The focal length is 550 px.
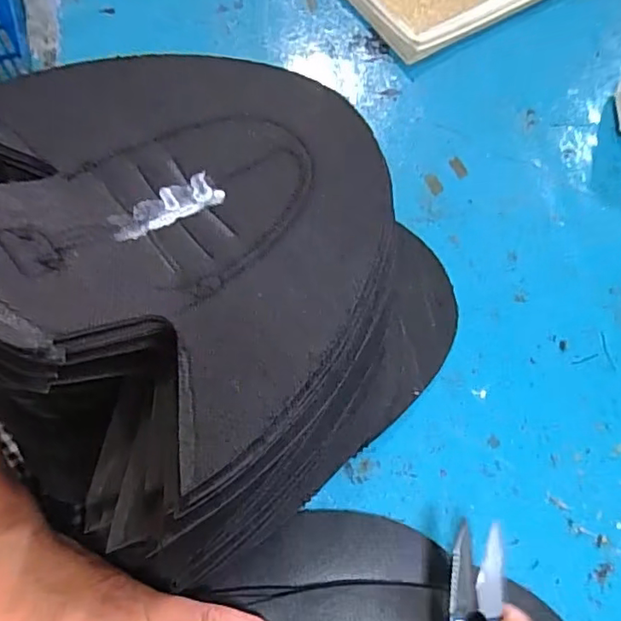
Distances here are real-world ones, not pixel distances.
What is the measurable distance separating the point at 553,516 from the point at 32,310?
0.252m

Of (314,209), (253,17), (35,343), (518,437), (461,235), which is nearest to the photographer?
(35,343)

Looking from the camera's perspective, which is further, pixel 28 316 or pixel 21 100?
pixel 21 100

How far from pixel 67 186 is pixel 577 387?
0.890 ft

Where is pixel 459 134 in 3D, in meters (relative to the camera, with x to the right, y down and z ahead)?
(0.095, -0.111, 0.356)

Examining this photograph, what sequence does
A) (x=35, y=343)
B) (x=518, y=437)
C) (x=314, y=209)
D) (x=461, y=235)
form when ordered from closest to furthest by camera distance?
(x=35, y=343) < (x=314, y=209) < (x=518, y=437) < (x=461, y=235)

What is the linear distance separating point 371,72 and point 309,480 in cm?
27.8

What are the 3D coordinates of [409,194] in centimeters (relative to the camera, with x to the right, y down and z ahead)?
(6.1, -7.1, 34.3)

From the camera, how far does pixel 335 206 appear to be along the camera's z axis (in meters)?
0.238

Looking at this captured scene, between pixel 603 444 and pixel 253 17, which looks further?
pixel 253 17

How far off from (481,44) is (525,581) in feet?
1.106

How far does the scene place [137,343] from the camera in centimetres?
19.5

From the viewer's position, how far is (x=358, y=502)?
0.271 meters

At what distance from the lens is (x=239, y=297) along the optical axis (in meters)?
0.212

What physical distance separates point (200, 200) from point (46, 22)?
9.62 inches

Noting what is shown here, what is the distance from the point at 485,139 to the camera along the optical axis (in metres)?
0.355

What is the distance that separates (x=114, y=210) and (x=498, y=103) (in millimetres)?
261

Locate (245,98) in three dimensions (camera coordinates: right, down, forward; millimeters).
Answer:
(-30, -97, 258)

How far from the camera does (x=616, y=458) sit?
284 mm

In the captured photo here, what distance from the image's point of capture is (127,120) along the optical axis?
24.9 centimetres

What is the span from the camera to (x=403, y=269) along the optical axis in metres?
0.307

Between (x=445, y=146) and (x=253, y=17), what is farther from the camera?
(x=253, y=17)

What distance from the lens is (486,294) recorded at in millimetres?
316
